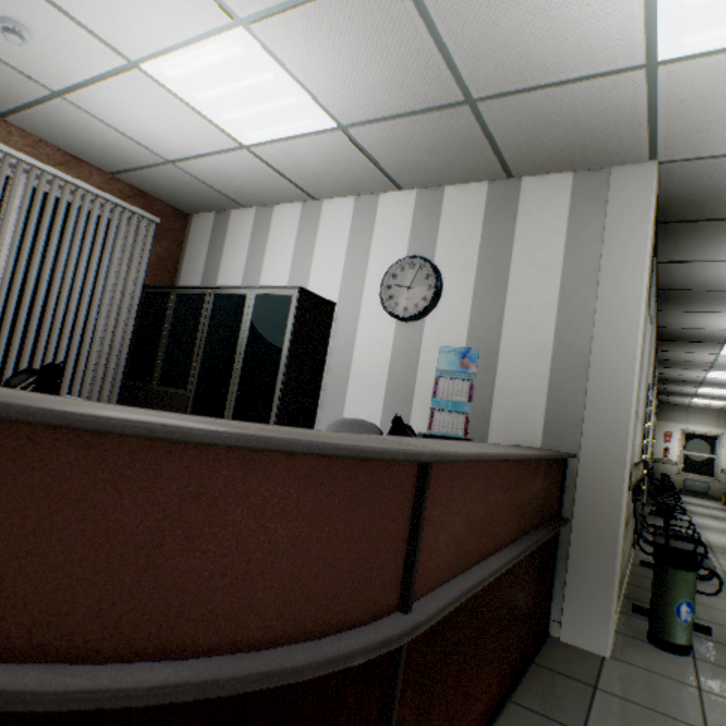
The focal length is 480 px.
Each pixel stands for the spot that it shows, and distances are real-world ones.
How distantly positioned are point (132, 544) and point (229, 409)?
137 inches

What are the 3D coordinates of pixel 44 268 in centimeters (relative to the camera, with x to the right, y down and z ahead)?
(-299, -89, 466)

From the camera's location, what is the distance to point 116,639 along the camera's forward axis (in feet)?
2.84

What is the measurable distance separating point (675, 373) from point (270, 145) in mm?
11226

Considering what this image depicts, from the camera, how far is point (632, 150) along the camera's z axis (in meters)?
3.16

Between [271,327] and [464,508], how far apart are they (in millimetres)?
2916

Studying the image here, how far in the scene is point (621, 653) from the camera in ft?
9.90

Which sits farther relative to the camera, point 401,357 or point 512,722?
point 401,357

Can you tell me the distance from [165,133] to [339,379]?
255 cm

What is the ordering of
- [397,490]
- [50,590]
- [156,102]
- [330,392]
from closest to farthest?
1. [50,590]
2. [397,490]
3. [156,102]
4. [330,392]

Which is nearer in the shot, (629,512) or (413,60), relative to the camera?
(413,60)

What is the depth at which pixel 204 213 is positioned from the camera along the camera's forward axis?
19.2 feet

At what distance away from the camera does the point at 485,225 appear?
3.87m

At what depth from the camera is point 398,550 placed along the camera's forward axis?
1237 mm

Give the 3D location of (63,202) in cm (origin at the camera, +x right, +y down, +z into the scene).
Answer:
(-285, -153, 471)

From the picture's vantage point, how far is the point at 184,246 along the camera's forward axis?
234 inches

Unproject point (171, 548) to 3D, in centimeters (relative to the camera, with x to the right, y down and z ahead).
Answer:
(-35, 34, 90)

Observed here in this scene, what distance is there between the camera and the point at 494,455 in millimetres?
1602

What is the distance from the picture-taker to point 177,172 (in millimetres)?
4818

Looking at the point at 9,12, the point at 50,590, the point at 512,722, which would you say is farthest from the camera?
the point at 9,12

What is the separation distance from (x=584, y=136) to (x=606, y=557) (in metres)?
2.76

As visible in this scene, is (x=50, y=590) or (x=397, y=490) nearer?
(x=50, y=590)

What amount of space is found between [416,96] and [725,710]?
12.9ft
